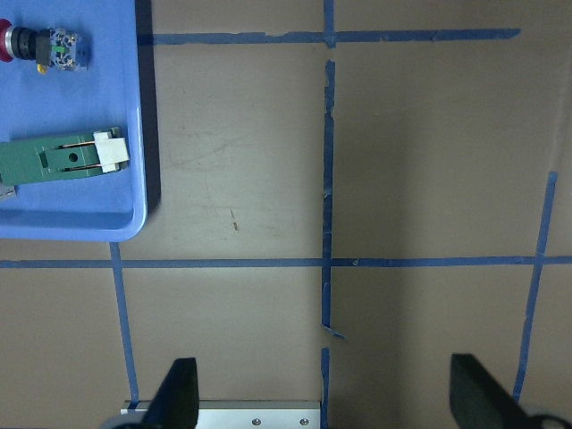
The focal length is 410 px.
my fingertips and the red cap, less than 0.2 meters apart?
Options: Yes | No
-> No
